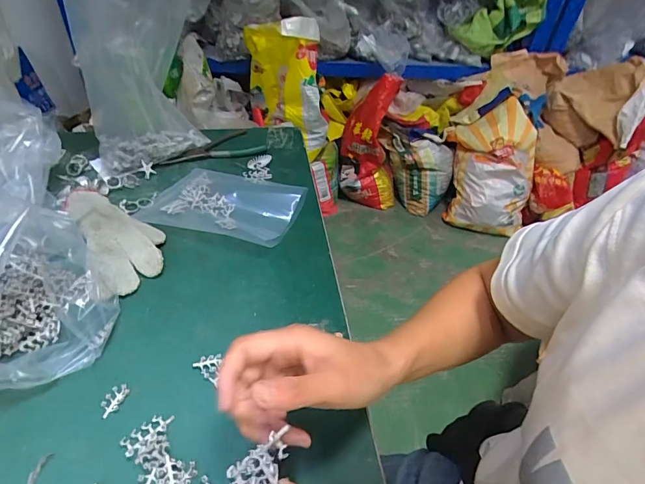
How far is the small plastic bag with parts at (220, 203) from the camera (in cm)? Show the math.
Endpoints: (133, 216), (307, 190)
Actual size ≈ 24.7 cm
Size in pixels = √((307 - 133)² + (216 - 190)²) = 176 px
Focal length ≈ 380 px
Depth = focal length · actual size / size in pixels = 380 · 24.7 / 176 = 53.3 cm
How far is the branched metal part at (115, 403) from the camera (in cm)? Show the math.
Endpoints: (125, 383), (102, 418)
Actual size ≈ 3.6 cm
Size in pixels = √((125 - 102)² + (418 - 383)²) = 42 px
Depth = focal length · actual size / size in pixels = 380 · 3.6 / 42 = 32.6 cm
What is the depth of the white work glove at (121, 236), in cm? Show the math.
Endpoints: (74, 190), (137, 289)
Actual size ≈ 14.5 cm
Size in pixels = √((137 - 74)² + (289 - 190)²) = 117 px
Depth = focal length · actual size / size in pixels = 380 · 14.5 / 117 = 47.1 cm
